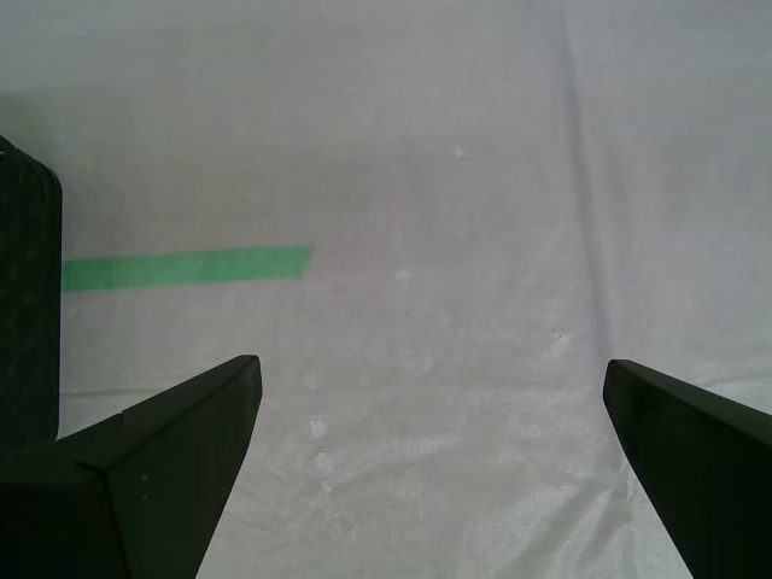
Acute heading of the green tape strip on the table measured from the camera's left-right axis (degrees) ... 3 degrees
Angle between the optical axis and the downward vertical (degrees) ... 9 degrees
